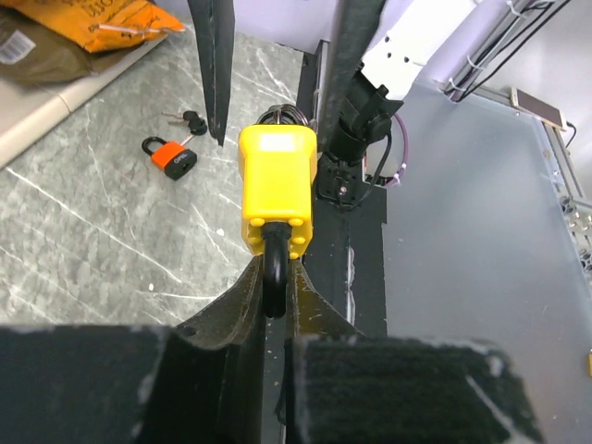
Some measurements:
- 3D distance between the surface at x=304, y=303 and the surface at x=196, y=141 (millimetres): 470
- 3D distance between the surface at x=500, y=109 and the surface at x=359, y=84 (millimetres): 510
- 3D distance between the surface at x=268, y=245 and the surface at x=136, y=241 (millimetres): 356
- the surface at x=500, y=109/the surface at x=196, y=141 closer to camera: surface at x=196, y=141
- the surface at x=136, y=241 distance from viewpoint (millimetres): 426
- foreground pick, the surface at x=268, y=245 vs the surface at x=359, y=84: surface at x=268, y=245
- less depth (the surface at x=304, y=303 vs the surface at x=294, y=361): surface at x=294, y=361
